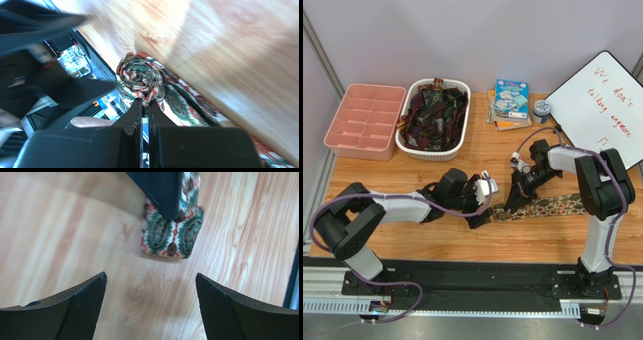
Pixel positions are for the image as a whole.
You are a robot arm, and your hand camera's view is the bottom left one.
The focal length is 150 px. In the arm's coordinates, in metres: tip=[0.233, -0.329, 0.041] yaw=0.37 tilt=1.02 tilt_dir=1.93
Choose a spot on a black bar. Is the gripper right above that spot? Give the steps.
Black bar: pixel (161, 189)
Where the gripper would land: (150, 277)
Gap right in the image ≈ 0.010 m
Gap up in the image ≈ 0.076 m
Image right, in the arm's axes = (cos(yaw), sin(yaw)) = (cos(0.37), sin(0.37)) = (0.932, 0.362)
Image up, in the arm's axes = (-sin(yaw), cos(yaw)) = (-0.362, 0.932)
Move = gap right × image right + gap up × image up = 0.010 × (0.932, 0.362) + 0.076 × (-0.362, 0.932) = (-0.018, 0.074) m
New position = tip + move = (0.233, -0.329) + (-0.018, 0.074) = (0.215, -0.255) m
Distance to move = √((-0.018)² + 0.074²) = 0.076 m
Lined up (within 0.02 m)? 0.076 ≥ 0.02, so no
